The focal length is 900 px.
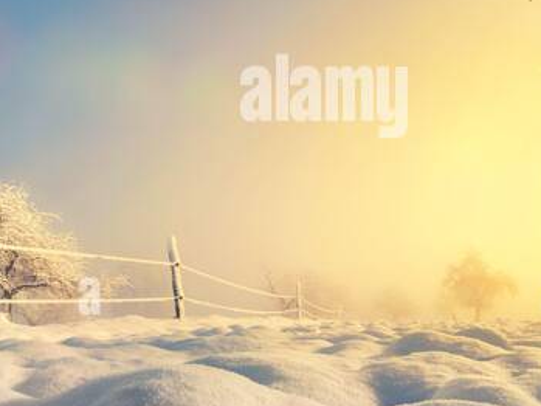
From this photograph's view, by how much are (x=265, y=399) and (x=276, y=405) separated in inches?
2.0

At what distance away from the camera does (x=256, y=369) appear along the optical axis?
13.8ft

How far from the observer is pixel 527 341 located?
7.20m

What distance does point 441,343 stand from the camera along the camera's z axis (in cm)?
670

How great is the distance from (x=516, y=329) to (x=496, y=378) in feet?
18.1

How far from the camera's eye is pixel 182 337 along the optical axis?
771cm

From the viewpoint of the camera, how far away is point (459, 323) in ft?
34.2

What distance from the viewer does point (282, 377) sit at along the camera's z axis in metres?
3.97

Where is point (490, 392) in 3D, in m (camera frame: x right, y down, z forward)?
(0.90, 0.77, 3.65)

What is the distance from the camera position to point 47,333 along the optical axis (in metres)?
7.69

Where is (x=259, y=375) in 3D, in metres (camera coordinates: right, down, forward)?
(-0.04, 0.77, 4.04)

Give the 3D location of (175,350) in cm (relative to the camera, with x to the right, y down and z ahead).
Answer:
(-60, 97, 600)

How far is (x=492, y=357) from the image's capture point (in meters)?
5.62

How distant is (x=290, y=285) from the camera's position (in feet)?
248

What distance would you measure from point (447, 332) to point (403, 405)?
16.2ft
